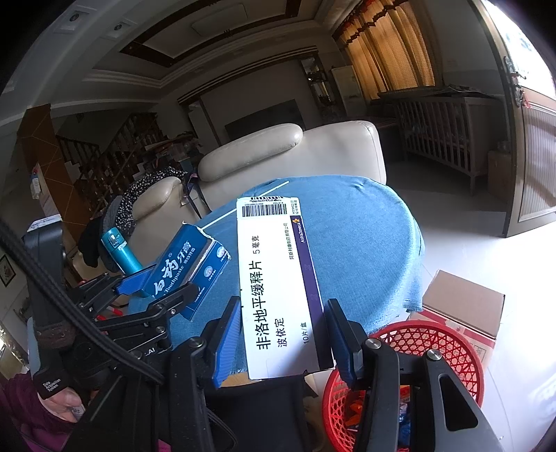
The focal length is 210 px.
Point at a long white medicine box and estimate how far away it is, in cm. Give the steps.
Pixel: (274, 279)
Edge pixels: (240, 289), (317, 280)
Apparent size = √((317 − 240)² + (289 − 280)²) = 78 px
True size ≈ 4.5 cm
Depth = focal length × true size / apparent size = 210 × 4.5 / 78 = 12.1 cm
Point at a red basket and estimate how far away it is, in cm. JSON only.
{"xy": [417, 325], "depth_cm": 26.5}
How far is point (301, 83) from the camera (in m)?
3.610
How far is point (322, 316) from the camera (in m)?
0.110
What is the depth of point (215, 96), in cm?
368.8
